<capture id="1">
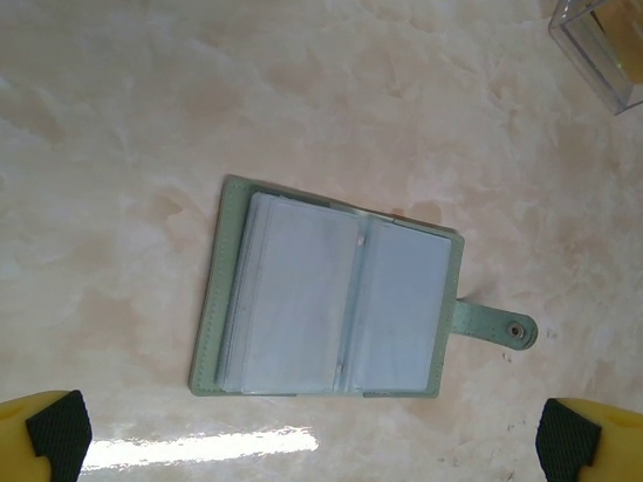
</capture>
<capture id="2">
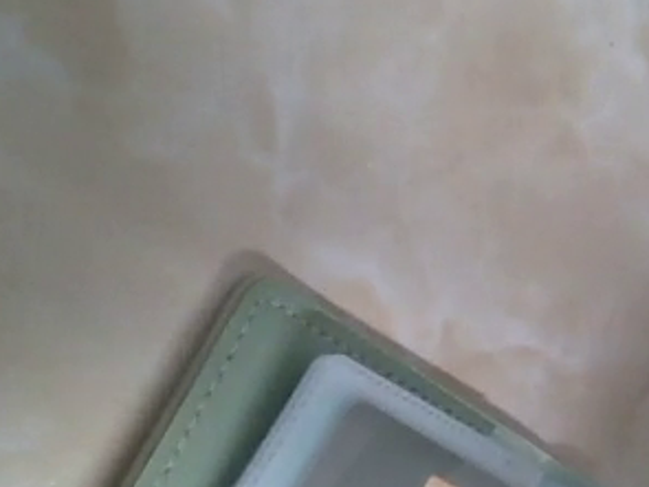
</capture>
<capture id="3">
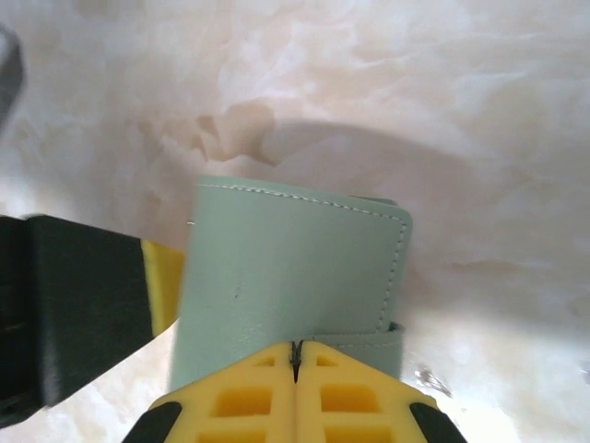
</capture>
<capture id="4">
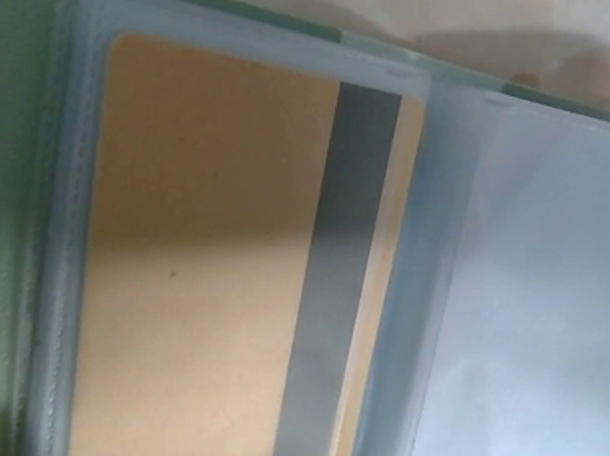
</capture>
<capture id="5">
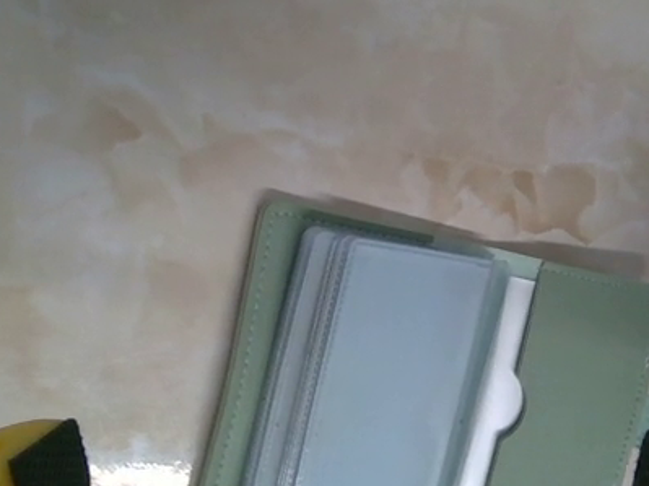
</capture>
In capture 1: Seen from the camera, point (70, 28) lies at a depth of 18.4 centimetres.
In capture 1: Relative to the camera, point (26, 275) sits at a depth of 18.0 centimetres.
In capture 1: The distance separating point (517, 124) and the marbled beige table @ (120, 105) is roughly 25.7 centimetres.
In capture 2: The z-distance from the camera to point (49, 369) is 11.2 centimetres.
